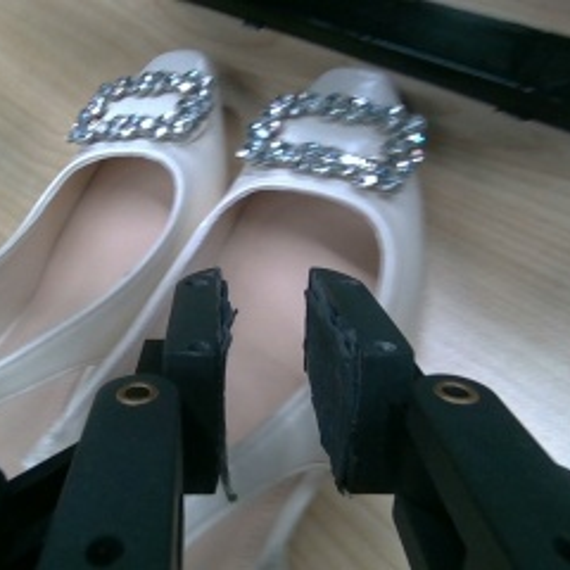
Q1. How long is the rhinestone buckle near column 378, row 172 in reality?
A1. around 5.5 cm

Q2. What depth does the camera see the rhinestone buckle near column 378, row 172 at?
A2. around 15.7 cm

